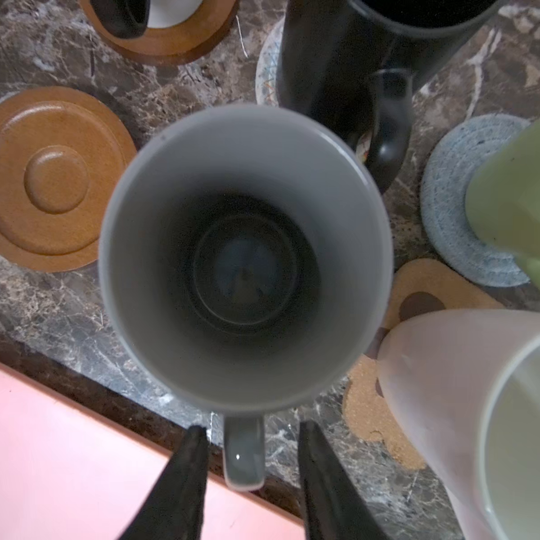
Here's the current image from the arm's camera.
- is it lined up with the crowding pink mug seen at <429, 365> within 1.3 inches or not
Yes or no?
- no
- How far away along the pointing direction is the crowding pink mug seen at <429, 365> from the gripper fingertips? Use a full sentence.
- The forward offset of the crowding pink mug seen at <429, 365> from the gripper's fingertips along the approach axis is 36 millimeters.
